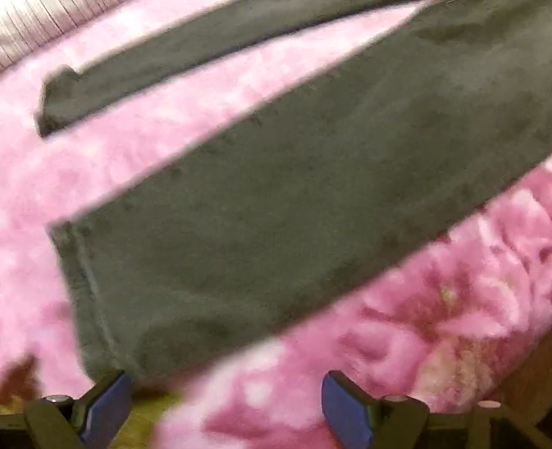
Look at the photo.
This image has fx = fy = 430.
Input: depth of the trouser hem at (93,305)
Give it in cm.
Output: 21.1 cm.
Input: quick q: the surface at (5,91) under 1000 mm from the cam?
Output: Yes.
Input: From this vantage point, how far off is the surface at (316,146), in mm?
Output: Roughly 266 mm.
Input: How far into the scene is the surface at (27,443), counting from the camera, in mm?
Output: 76 mm.
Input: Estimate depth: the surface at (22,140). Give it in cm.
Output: The surface at (22,140) sits about 42.2 cm away.
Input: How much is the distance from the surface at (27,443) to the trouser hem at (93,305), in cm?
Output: About 14.1 cm, straight-line.
